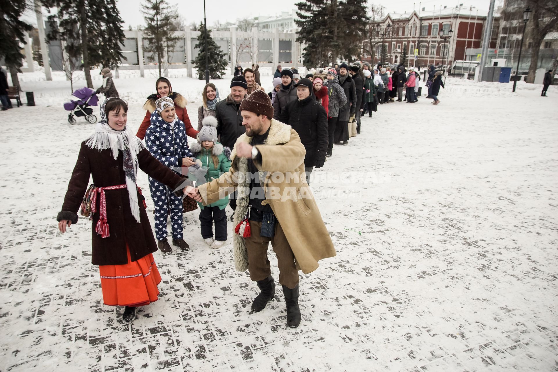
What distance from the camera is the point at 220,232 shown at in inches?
185

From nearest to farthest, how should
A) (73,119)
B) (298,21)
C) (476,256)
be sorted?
(476,256) → (73,119) → (298,21)

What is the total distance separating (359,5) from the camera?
31.7 meters

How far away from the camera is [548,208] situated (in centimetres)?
590

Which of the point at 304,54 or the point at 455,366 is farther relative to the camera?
the point at 304,54

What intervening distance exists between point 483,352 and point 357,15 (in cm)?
3408

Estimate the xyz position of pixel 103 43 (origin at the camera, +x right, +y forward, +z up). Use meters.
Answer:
(-12.06, 24.16, 9.82)

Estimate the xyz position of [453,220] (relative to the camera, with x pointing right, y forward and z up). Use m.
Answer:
(2.73, 5.48, -0.53)

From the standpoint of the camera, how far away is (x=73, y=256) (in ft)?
14.2

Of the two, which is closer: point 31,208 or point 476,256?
point 476,256

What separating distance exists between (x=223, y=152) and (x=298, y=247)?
7.09 ft

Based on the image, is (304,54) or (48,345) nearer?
(48,345)

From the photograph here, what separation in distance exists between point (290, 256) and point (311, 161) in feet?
9.00

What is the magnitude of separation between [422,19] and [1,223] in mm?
78548

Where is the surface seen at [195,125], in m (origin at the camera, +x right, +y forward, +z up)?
(-2.99, 12.58, 2.18)

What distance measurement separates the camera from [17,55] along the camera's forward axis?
17.2 metres

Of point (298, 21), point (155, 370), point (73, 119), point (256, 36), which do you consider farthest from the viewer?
point (256, 36)

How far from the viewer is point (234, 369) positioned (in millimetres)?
2723

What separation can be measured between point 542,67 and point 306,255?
185 feet

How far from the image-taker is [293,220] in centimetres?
284

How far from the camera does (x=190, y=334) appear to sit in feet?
10.2

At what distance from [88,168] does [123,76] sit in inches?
1441

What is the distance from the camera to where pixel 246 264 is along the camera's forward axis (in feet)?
10.6
